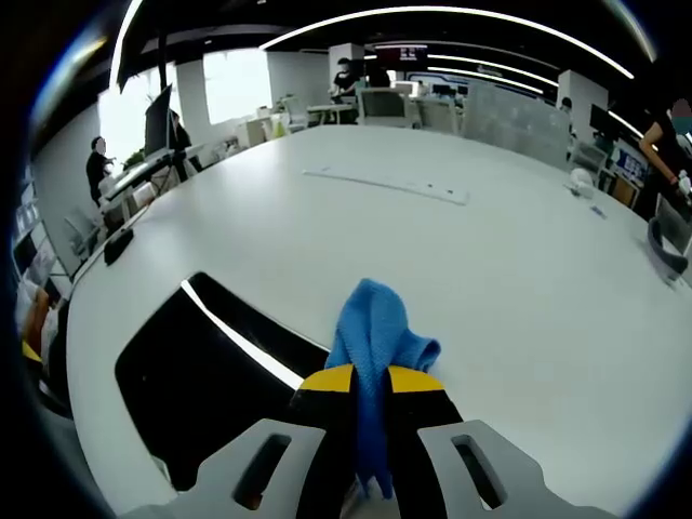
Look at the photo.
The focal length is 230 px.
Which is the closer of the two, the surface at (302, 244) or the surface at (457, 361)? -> Going with the surface at (457, 361).
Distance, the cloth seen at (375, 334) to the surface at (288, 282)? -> ~10.4 cm
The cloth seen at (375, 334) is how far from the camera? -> I'd say 11.5 cm.
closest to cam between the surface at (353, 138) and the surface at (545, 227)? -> the surface at (545, 227)
